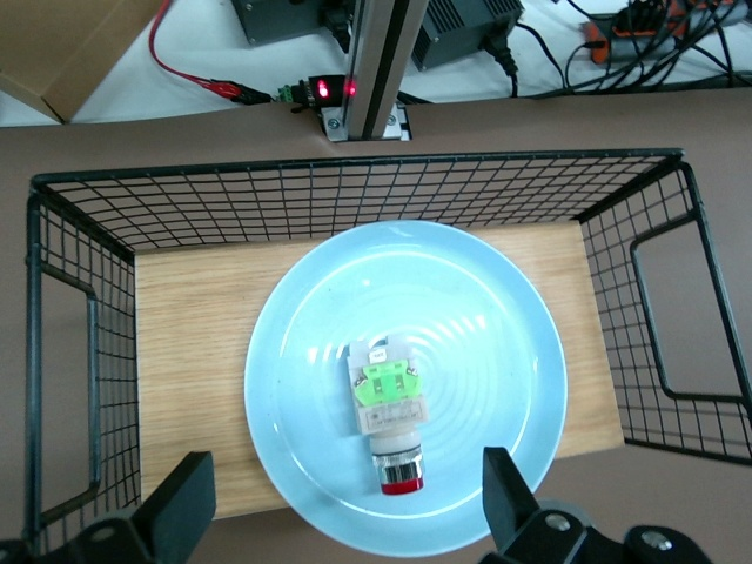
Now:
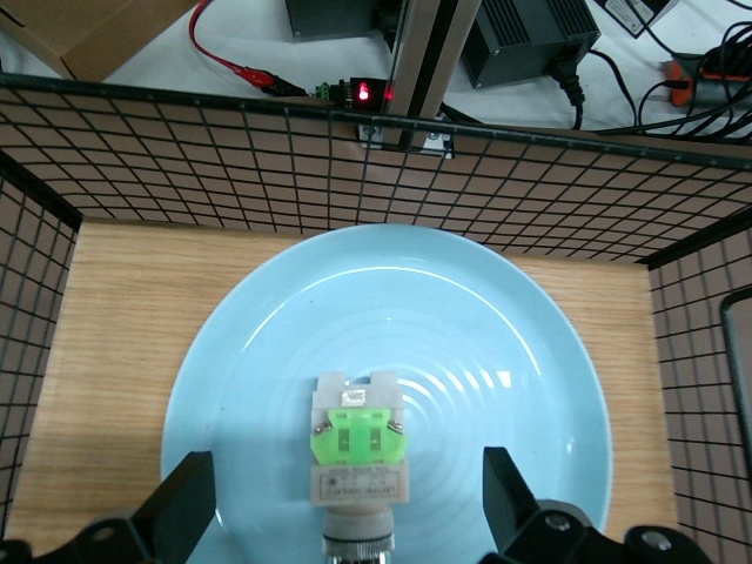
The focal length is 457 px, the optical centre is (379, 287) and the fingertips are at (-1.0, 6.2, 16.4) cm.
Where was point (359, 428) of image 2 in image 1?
[386, 376]
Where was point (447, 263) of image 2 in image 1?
[428, 244]
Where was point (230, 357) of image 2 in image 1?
[277, 342]
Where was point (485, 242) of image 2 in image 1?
[455, 222]
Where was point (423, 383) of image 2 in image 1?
[424, 337]
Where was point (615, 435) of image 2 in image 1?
[567, 352]
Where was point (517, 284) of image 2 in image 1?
[483, 253]
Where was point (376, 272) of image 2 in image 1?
[375, 259]
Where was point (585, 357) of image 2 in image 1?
[540, 301]
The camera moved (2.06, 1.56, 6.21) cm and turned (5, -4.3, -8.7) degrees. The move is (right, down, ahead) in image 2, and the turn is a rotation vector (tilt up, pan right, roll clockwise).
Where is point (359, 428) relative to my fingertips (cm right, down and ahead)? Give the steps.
In image 1: (386, 376)
Lens distortion: small
Corrected for the turn = (386, 376) rotated by (-5, 4.3, 8.7) degrees = (404, 421)
Shift in x = 404 - 359 = 45 px
Pixels from centre = 404 - 379 = 25 px
Depth = (focal length * move right - pixels from centre * move ahead) / shift = (457 * 2.06 - 25 * 6.21) / 45 = (941.42 - 155.25) / 45 = 786.17 / 45 = 17.5 cm
Right of the camera = (x - centre x) * depth / focal length = (359 - 379) * 17.5 / 457 = -0.8 cm
Down from the camera = (y - centre y) * depth / focal length = (428 - 287) * 17.5 / 457 = 5.4 cm
From the fingertips = (right, down, depth) - fingertips = (-0.8, 5.4, 17.5) - (-1.0, 6.2, 16.4) = (0.2, -0.8, 1.1) cm
Between the fingers? maybe
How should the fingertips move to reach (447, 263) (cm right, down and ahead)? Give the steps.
In image 1: (428, 244)
Lens distortion: small
Corrected for the turn = (428, 244) rotated by (-5, 4.3, 8.7) degrees = (466, 294)
Shift in y = 294 - 263 = 31 px
Pixels from centre = 294 - 287 = 7 px
Depth = (focal length * move down - pixels from centre * move ahead) / shift = (457 * 1.56 - 7 * 6.21) / 31 = (712.92 - 43.47) / 31 = 669.45 / 31 = 21.6 cm
Right of the camera = (x - centre x) * depth / focal length = (447 - 379) * 21.6 / 457 = 3.2 cm
Down from the camera = (y - centre y) * depth / focal length = (263 - 287) * 21.6 / 457 = -1.1 cm
From the fingertips = (right, down, depth) - fingertips = (3.2, -1.1, 21.6) - (-1.0, 6.2, 16.4) = (4.2, -7.3, 5.2) cm
Between the fingers? no
